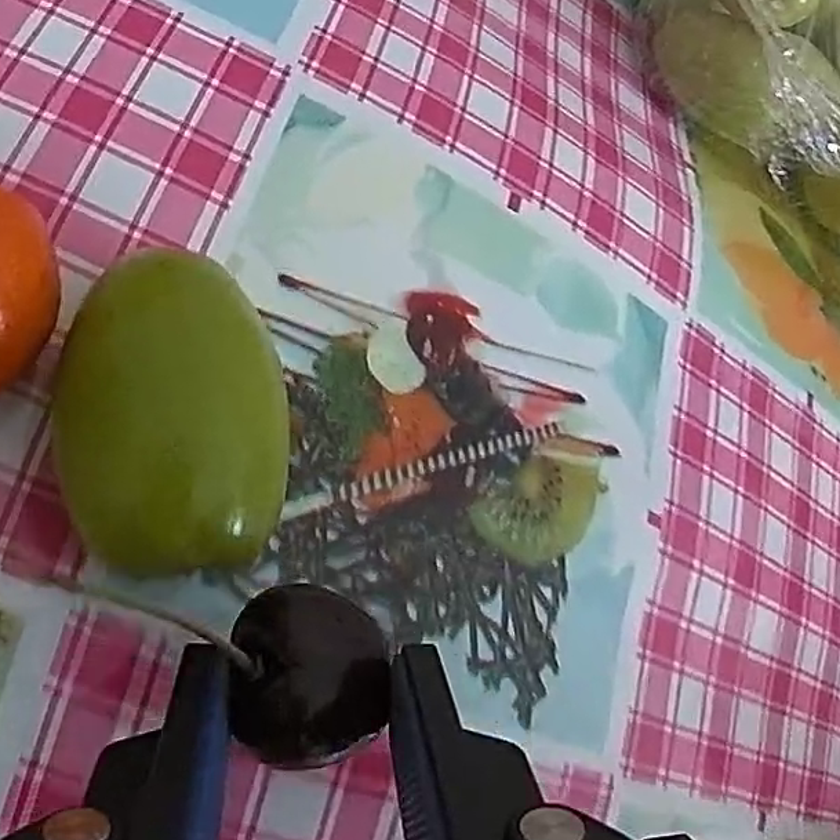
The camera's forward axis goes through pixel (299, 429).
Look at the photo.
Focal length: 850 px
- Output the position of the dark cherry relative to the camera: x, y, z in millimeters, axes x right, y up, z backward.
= (1, -35, -115)
